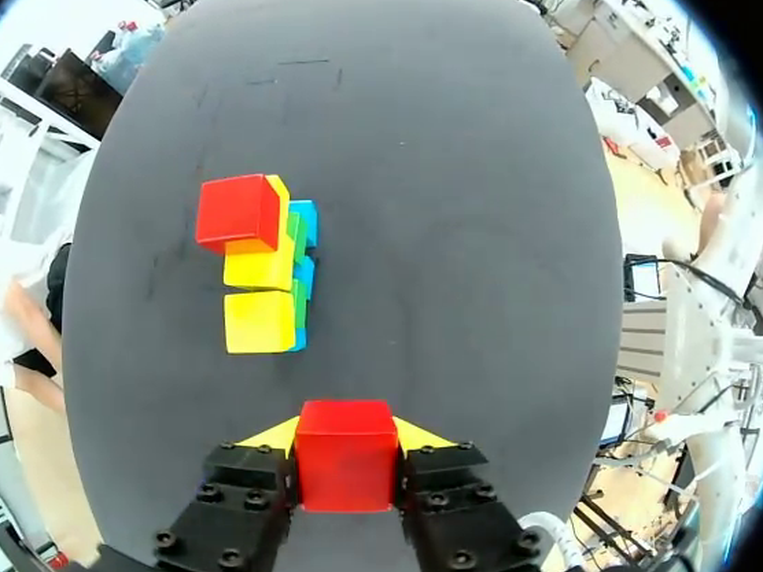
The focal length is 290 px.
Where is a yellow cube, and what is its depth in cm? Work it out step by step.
Pixel: (260, 318)
Edge pixels: (258, 293), (261, 352)
Size in the image = √((261 - 258)² + (352 - 293)²) = 59 px
True size ≈ 3.0 cm
Depth = focal length · true size / size in the image = 290 · 3.0 / 59 = 14.7 cm
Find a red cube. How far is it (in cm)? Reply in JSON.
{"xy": [346, 439], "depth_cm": 8.5}
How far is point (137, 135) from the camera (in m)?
0.243
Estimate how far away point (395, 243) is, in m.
0.226
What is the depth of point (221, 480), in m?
0.068
